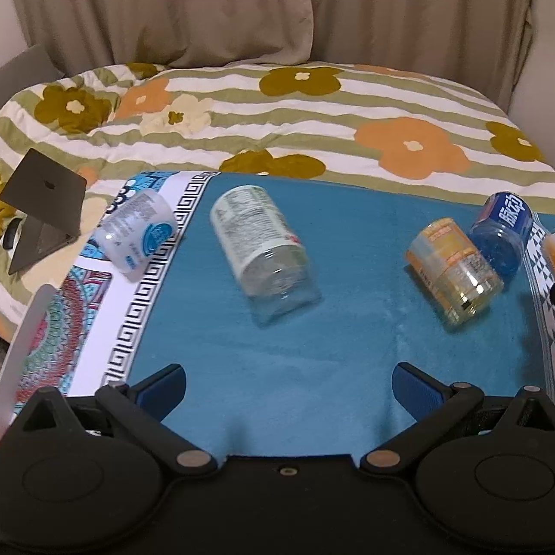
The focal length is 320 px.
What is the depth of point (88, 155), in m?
0.779
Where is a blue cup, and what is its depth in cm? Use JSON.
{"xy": [503, 232], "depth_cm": 24.5}
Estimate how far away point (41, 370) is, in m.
0.249
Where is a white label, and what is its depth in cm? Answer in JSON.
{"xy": [261, 249], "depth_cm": 24.3}
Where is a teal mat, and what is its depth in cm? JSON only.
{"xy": [337, 339], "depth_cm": 26.9}
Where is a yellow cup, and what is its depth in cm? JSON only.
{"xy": [454, 271], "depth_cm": 23.8}
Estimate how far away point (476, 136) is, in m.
0.740
